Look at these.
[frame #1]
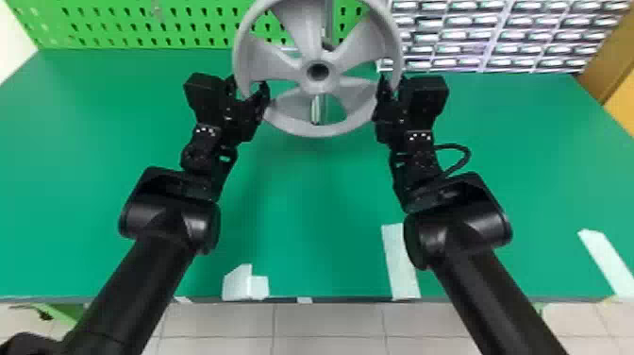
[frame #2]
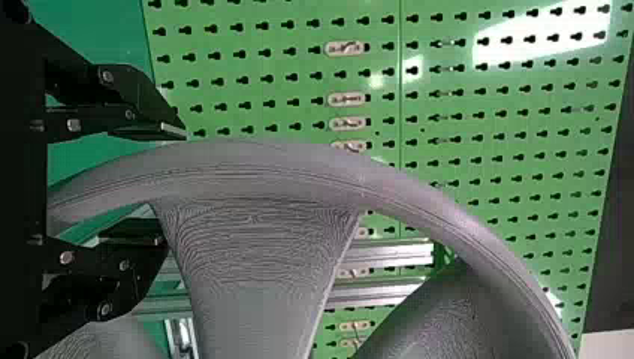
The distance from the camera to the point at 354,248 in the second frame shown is 342mm.
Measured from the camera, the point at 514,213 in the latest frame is 758mm away.
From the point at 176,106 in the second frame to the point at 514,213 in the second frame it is 796mm.
